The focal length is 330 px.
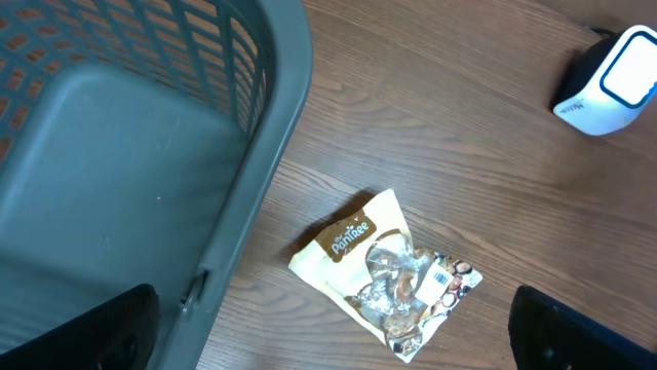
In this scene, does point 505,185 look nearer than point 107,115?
No

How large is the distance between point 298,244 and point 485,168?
0.944ft

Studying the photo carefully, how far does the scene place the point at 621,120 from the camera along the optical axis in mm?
457

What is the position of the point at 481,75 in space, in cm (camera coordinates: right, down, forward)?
(22.3, -16.3, 48.9)

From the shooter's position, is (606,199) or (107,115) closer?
(107,115)

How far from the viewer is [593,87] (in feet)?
1.464

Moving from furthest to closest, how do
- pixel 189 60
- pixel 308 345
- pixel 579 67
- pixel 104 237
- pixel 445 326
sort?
pixel 579 67 > pixel 445 326 > pixel 308 345 > pixel 104 237 > pixel 189 60

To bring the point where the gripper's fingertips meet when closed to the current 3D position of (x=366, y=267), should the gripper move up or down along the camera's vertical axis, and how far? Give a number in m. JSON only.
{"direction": "down", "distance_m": 0.067}

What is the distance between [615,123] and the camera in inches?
18.29

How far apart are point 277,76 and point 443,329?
42.8cm

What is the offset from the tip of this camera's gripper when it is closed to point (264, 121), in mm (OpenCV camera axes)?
(-30, -64, 61)

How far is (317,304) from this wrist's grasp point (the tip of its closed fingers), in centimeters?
35.5

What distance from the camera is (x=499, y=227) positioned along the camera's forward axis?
47.8 centimetres

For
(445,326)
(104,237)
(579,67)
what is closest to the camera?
(104,237)

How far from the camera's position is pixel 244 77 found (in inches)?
9.71

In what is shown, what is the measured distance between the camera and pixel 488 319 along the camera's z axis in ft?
1.531

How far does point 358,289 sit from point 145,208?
274 mm

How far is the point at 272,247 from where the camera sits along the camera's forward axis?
424 millimetres

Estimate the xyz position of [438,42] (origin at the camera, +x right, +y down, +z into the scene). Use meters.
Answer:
(0.157, -0.208, 0.480)

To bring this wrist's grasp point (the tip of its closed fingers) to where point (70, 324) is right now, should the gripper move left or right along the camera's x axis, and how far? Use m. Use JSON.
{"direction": "left", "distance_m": 0.054}

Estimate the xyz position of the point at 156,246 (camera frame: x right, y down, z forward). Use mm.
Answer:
(-205, 71, 392)

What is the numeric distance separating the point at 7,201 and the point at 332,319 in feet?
1.305

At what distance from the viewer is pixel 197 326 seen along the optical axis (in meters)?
0.151

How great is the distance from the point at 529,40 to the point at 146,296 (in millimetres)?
601

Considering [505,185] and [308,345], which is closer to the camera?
[308,345]

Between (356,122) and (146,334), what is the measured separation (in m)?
0.394

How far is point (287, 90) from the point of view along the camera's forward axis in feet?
0.515
